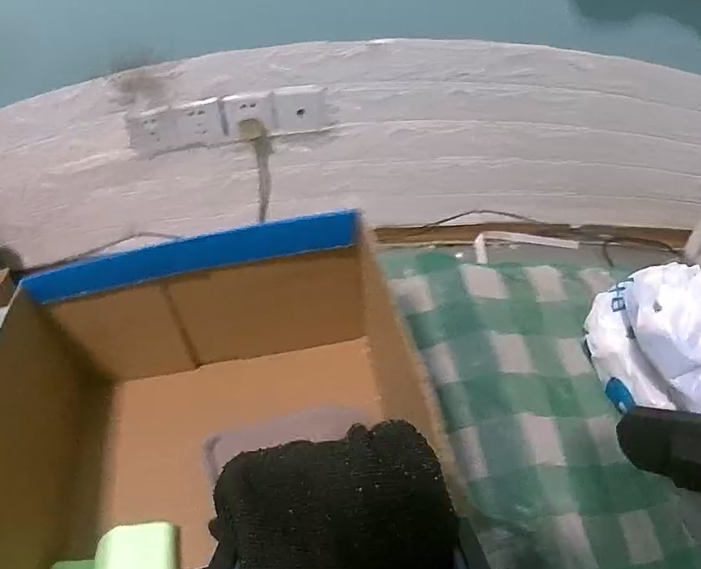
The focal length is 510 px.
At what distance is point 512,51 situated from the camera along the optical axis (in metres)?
0.761

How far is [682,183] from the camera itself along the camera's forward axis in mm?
919

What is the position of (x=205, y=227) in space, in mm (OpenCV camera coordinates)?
(-282, -120, 984)

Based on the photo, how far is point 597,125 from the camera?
0.846 meters

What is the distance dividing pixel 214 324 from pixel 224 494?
246mm

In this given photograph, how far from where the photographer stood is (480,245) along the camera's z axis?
3.294 ft

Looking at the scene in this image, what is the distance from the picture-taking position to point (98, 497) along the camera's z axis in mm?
284

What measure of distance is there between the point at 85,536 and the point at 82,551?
1.1cm

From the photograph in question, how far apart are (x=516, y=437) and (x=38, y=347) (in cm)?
31.3

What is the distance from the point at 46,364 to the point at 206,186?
2.189 ft

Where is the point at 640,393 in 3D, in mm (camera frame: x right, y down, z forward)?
(78, 26, 120)

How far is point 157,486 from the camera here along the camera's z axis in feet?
0.957

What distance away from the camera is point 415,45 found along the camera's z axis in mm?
758

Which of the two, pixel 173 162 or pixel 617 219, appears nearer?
pixel 173 162

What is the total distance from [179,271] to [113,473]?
0.141m

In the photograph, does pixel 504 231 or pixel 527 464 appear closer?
pixel 527 464

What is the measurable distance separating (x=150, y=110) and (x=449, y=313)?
2.240 feet

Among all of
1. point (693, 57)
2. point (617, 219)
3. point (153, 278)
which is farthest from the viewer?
point (617, 219)

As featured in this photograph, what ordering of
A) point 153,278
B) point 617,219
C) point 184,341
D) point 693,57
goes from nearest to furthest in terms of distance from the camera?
point 153,278 → point 184,341 → point 693,57 → point 617,219

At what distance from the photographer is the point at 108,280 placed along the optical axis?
299mm

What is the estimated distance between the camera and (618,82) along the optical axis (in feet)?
2.564

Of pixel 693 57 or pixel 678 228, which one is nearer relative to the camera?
pixel 693 57

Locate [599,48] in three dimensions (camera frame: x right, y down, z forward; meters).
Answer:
(0.415, -0.427, 0.741)
